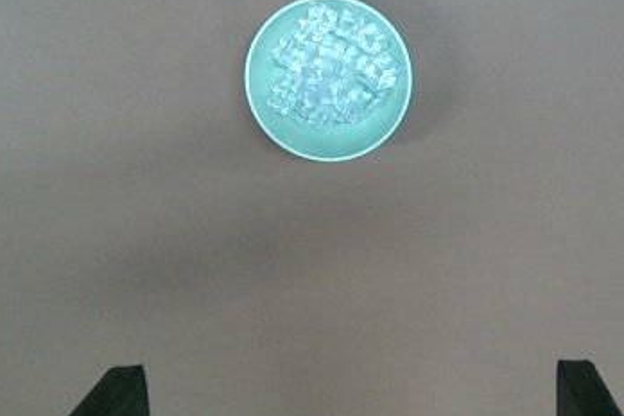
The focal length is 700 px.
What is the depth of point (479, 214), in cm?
63.2
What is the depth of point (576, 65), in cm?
60.8
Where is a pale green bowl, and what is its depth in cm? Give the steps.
Pixel: (336, 142)
Edge pixels: (244, 78), (411, 78)
Size in pixels = 411 - 244 = 167 px
Physical size ≈ 13.5 cm
Distance = focal length × physical size / size in pixels = 700 × 13.5 / 167 = 56.6 cm
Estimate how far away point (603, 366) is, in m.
0.660
